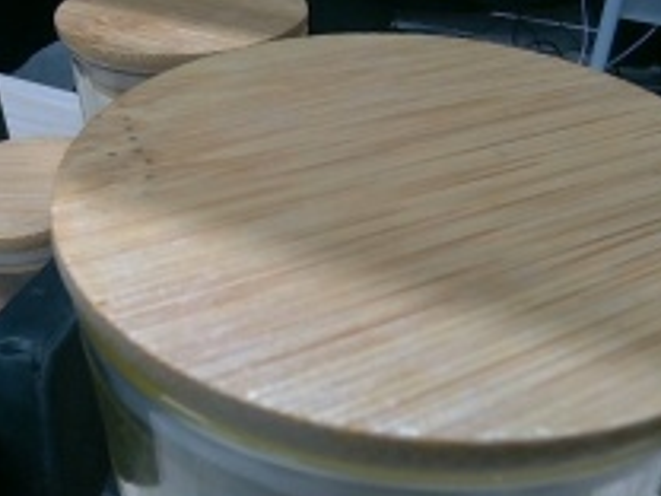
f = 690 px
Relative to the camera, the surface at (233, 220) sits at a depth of 6.4 centimeters.
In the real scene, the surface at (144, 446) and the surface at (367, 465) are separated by 2.3 centimeters, point to point.
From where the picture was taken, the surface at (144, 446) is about 6.1 centimeters away.
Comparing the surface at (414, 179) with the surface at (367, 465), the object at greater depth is the surface at (414, 179).
